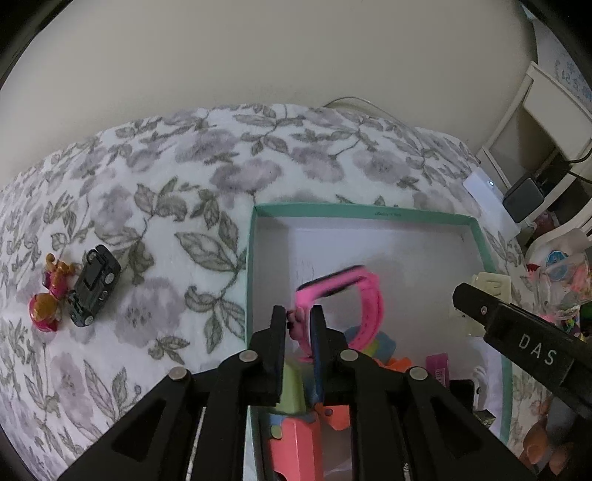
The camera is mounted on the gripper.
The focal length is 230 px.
the point at (x=241, y=255) range from camera (cm): 18
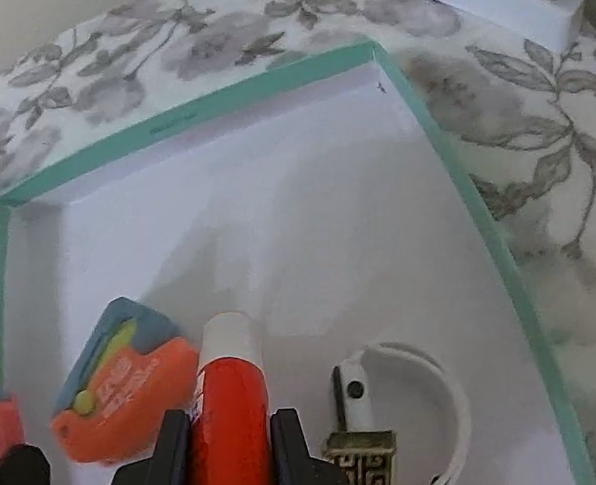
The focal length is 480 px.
the point at (x=39, y=228) range from camera (cm): 26
